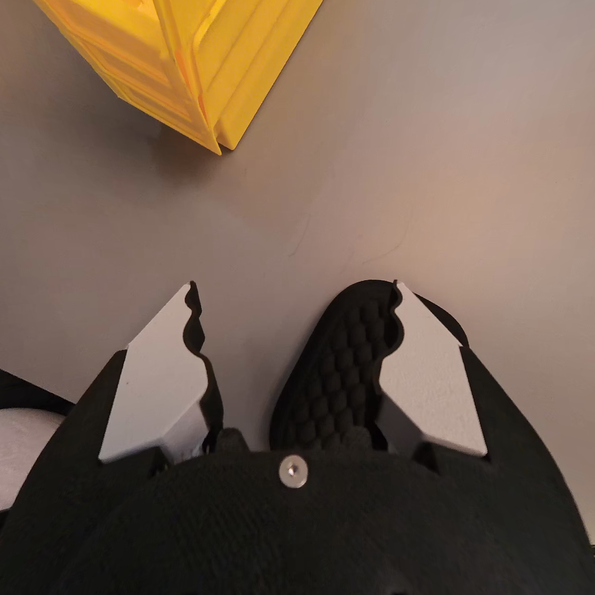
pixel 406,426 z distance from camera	0.063 m
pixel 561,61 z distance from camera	0.226 m
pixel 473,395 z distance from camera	0.069 m
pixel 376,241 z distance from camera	0.223 m
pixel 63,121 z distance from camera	0.226 m
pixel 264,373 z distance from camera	0.221 m
